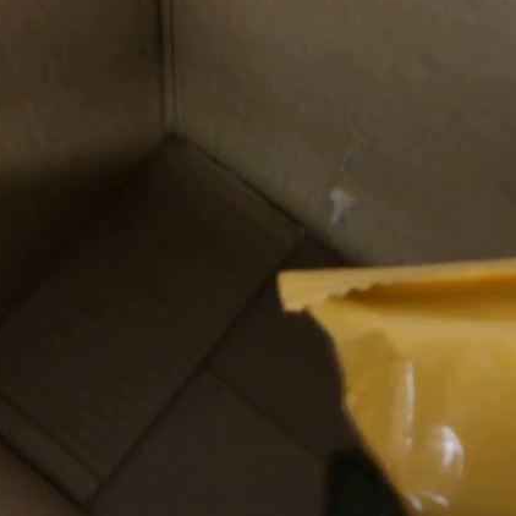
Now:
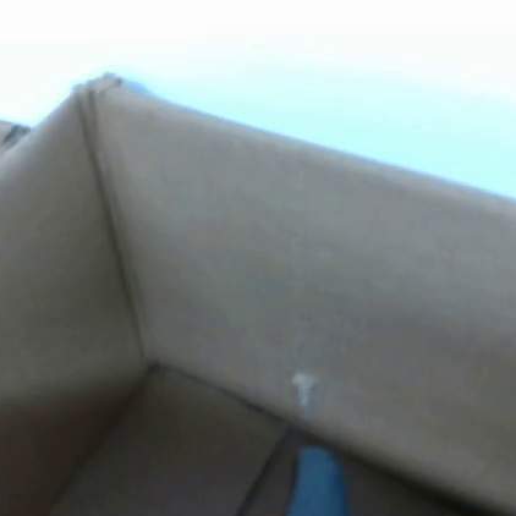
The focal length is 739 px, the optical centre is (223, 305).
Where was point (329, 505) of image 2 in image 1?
on the gripper
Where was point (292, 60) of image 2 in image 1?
out of view
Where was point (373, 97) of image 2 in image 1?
out of view
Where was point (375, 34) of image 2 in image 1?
out of view
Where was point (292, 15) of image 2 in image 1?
out of view
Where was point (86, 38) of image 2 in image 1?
out of view
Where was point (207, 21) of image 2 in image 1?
out of view
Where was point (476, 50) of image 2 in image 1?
out of view
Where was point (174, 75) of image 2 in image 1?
out of view
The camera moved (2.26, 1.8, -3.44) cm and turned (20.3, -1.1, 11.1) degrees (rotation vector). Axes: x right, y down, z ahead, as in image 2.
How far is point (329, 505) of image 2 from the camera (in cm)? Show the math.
Match in image 1: it moves with the camera, so can't triangulate
Depth by eye ≈ 9.4 cm
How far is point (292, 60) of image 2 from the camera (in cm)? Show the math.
Match in image 1: out of view, so can't triangulate
Depth by eye ≈ 23.9 cm
